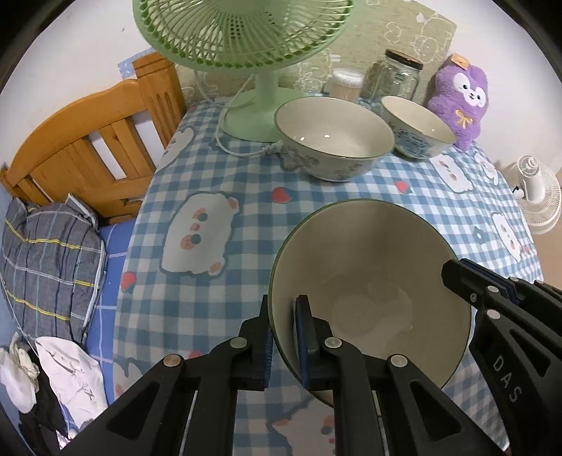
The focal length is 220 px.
Q1. If I'm looking through this camera, how far away is the surface at (272, 183)? No need to be exact. Spell it out.
A1. twenty-four centimetres

Q2. Which lies at the greater depth: the surface at (263, 227) or the surface at (245, 121)?
A2. the surface at (245, 121)

Q3. Distance to the surface at (347, 84) exceeds distance to the surface at (301, 123) by how much? No need to be exact. Spell it out.
A3. six centimetres

Q4. I want to know how far the surface at (126, 364) is from the camera. No need to be exact. Spell it out.
A4. fourteen centimetres

Q5. Distance of the surface at (143, 365) from the lens? No need to be exact. Spell it out.
A5. fourteen centimetres

